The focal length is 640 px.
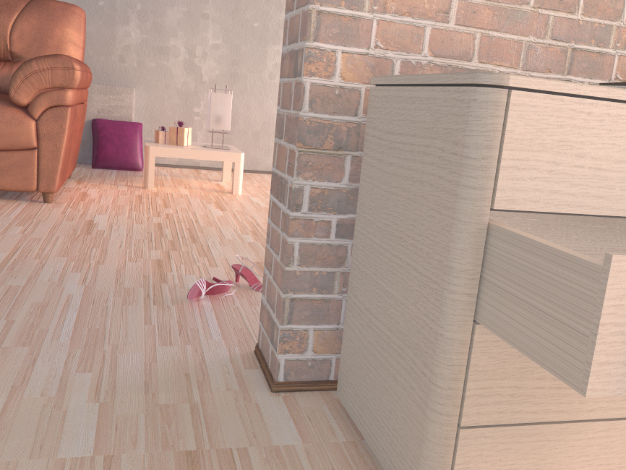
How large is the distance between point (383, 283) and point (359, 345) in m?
0.15

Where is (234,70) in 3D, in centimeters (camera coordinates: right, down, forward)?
(-57, -119, 465)

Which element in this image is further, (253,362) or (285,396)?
(253,362)

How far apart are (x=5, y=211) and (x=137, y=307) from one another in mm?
1310

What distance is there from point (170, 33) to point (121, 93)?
0.56 m

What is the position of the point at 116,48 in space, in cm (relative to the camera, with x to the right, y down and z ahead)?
(-135, -127, 442)

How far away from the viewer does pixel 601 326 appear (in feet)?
1.93

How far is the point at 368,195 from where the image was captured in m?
1.09

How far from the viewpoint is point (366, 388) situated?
1069 mm

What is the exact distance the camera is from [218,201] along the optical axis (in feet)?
11.2

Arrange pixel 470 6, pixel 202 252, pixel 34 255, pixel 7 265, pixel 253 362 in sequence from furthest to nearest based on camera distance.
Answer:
pixel 202 252
pixel 34 255
pixel 7 265
pixel 253 362
pixel 470 6

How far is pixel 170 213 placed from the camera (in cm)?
294

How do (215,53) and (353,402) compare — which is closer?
(353,402)

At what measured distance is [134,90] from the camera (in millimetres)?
4350

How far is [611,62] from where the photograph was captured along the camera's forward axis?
1286 mm

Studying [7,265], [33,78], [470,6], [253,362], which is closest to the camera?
[470,6]

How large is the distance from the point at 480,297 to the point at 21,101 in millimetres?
2525

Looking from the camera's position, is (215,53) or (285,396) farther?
(215,53)

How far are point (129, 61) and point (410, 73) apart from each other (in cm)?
370

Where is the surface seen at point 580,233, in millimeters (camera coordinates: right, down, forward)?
(414, -3, 979)

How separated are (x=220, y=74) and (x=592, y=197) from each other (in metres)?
4.11

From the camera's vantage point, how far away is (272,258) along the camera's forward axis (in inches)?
52.1

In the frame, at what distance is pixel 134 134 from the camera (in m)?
4.31
